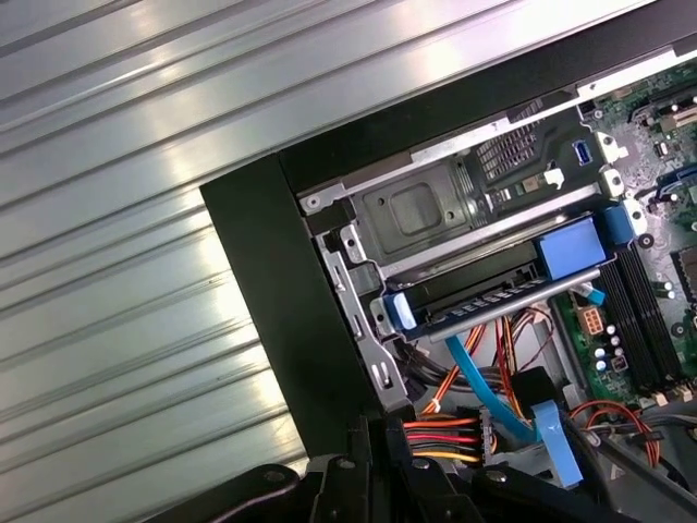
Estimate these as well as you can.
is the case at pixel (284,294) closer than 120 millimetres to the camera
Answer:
no
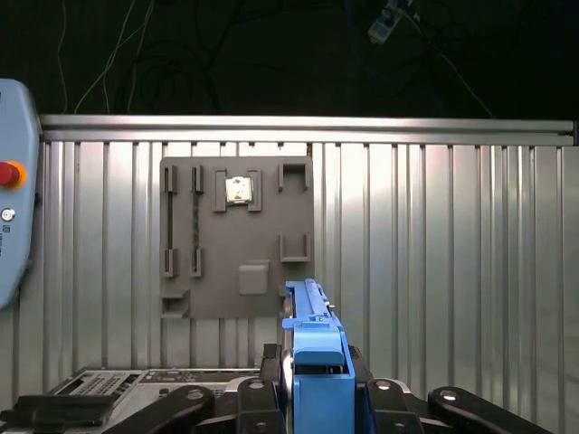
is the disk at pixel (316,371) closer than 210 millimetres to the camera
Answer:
yes
